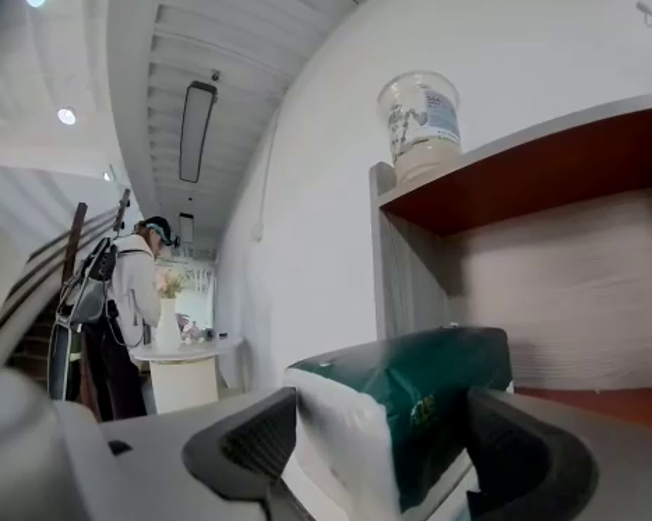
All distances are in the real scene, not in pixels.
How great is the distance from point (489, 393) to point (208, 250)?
17.520ft

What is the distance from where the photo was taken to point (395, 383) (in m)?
0.06

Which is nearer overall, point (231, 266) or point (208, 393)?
point (208, 393)

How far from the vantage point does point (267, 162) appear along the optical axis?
4.487 ft

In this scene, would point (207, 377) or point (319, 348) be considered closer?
point (319, 348)

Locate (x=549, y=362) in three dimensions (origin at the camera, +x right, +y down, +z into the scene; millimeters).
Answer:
(223, 99, 124)

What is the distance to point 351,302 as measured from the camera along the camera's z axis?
0.43m

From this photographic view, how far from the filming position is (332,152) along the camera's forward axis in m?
0.61

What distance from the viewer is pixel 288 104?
132.4 centimetres

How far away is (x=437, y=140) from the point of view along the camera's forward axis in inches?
6.25

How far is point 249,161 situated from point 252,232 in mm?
1344

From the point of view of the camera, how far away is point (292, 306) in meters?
0.70

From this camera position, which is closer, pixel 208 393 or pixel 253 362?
pixel 208 393

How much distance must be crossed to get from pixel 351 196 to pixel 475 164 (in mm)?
376

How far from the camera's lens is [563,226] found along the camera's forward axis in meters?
0.14

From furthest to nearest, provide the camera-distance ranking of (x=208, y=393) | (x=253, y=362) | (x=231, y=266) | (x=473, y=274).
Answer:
(x=231, y=266) → (x=253, y=362) → (x=208, y=393) → (x=473, y=274)

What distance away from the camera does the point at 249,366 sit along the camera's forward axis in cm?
124.5

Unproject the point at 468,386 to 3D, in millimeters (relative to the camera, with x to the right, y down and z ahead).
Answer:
(60, 54, 68)

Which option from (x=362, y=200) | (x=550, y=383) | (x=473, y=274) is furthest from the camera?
(x=362, y=200)

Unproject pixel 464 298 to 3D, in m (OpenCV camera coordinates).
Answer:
(0.171, 0.044, 0.224)

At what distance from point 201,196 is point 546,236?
3597 millimetres

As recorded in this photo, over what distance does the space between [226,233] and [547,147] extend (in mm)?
3328

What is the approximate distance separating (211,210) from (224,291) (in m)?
1.51
